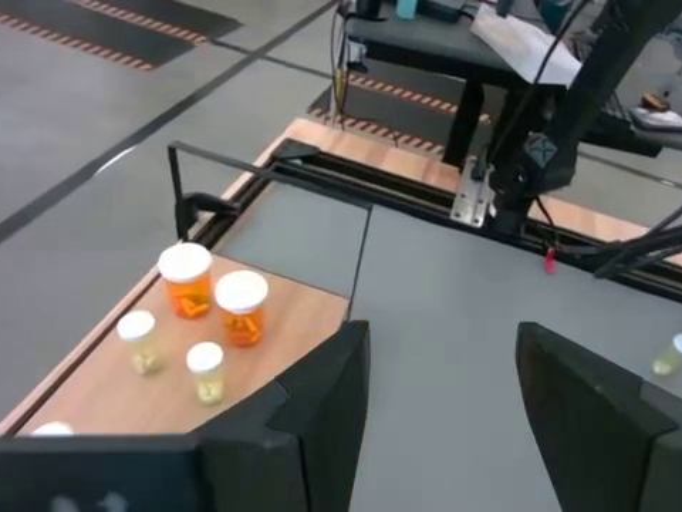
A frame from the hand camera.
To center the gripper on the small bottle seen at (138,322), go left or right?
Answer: To grasp the small bottle seen at (138,322), the jaws have to slide left.
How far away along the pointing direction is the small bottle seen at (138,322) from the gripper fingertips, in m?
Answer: The forward offset of the small bottle seen at (138,322) from the gripper's fingertips along the gripper's axis is 0.236 meters.
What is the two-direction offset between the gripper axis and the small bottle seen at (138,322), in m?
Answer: Aligning the claw with the small bottle seen at (138,322) in the tool frame takes 0.228 meters to the left and 0.119 meters down.
